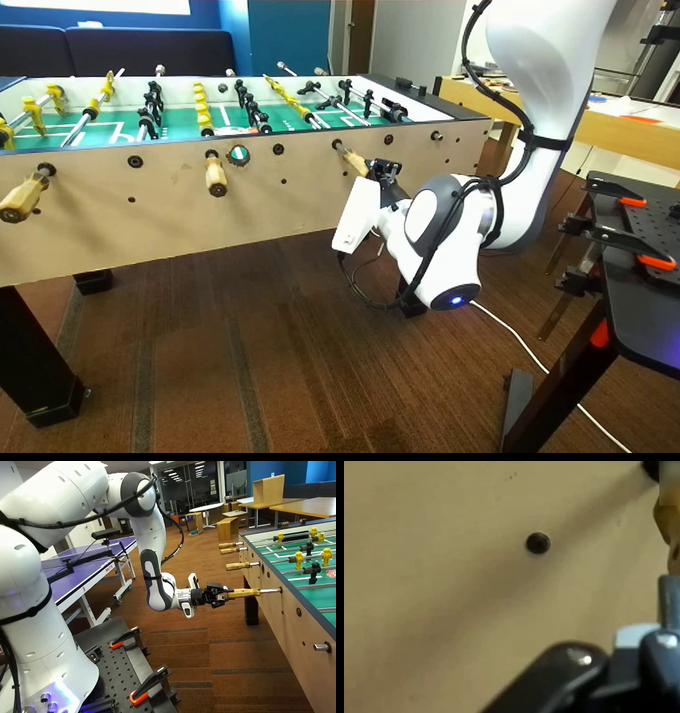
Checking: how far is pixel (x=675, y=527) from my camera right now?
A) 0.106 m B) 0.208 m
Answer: B)
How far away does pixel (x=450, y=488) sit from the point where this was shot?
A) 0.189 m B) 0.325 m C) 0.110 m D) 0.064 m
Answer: B)
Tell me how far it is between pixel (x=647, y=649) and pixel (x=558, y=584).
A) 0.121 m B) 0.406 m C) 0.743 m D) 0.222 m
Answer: D)
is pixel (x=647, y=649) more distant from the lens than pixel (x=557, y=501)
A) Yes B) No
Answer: B)
